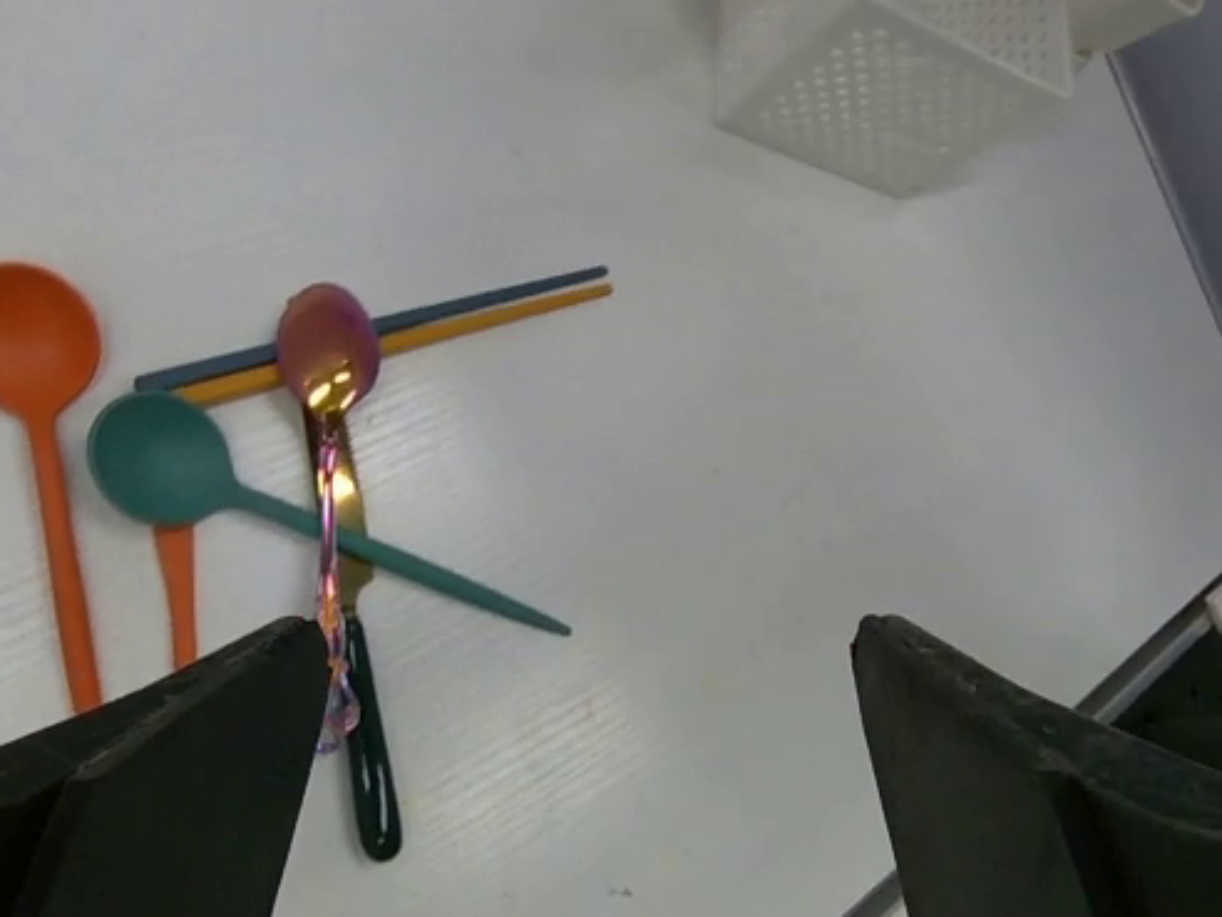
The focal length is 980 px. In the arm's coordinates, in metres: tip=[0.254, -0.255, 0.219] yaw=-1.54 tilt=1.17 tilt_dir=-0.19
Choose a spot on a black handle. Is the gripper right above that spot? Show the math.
Black handle: pixel (363, 749)
Going straight down, the gripper lands at: (327, 698)
Offset right in the image ≈ 0.013 m
Offset up in the image ≈ -0.016 m
Image right, in the arm's axes = (cos(yaw), sin(yaw)) = (cos(-1.54), sin(-1.54)) = (0.031, -1.000)
Image up, in the arm's axes = (-sin(yaw), cos(yaw)) = (1.000, 0.031)
Move = offset right × image right + offset up × image up = 0.013 × (0.031, -1.000) + (-0.016) × (1.000, 0.031) = (-0.016, -0.013) m
New position = tip + move = (0.254, -0.255) + (-0.016, -0.013) = (0.238, -0.268) m
Length of the move = √((-0.016)² + (-0.013)²) = 0.021 m
Lined up (within 0.02 m)? 0.021 ≥ 0.02, so no
